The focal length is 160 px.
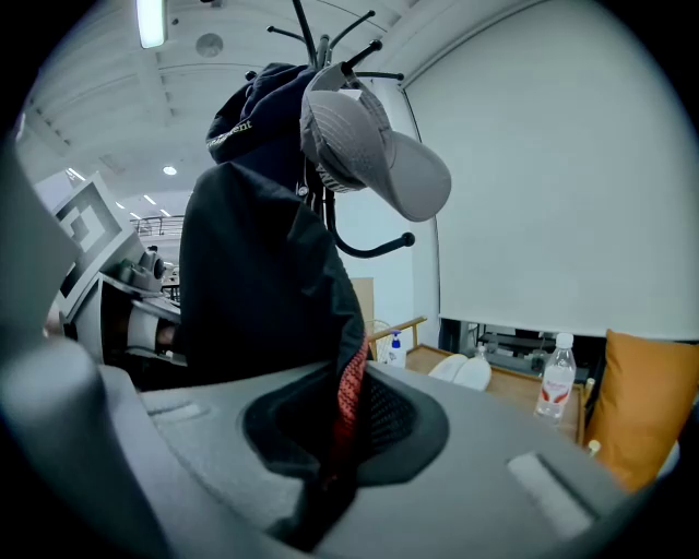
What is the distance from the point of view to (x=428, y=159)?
0.149 m

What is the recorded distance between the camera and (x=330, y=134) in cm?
10.6

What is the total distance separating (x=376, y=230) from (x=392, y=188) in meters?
1.024

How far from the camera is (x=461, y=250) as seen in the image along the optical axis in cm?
75.8

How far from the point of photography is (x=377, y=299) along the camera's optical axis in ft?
3.526

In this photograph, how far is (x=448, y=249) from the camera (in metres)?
0.824

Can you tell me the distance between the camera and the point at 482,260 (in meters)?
0.663

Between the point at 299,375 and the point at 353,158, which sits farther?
the point at 353,158

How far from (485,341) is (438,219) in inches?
41.11

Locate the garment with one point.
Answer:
(258, 284)

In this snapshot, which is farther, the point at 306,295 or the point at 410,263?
the point at 410,263

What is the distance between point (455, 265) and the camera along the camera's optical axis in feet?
2.587

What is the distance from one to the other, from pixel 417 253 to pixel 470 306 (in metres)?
0.384

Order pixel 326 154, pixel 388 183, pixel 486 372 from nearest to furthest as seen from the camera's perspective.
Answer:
pixel 388 183 → pixel 326 154 → pixel 486 372

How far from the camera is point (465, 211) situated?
0.714m

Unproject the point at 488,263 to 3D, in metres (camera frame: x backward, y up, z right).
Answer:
(-0.636, 0.069, 0.649)

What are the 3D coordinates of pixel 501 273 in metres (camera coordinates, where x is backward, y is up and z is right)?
(-0.583, 0.022, 0.679)

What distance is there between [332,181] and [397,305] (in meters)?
0.830
